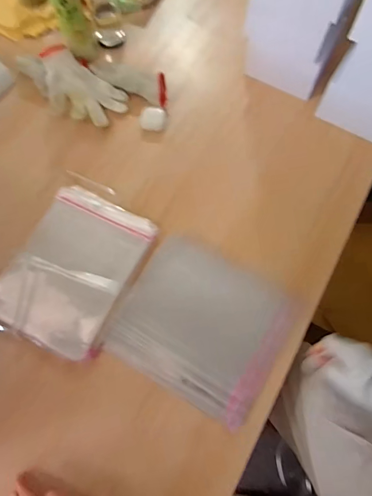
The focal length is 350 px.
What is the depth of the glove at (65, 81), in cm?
72.5
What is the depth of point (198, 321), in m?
0.560
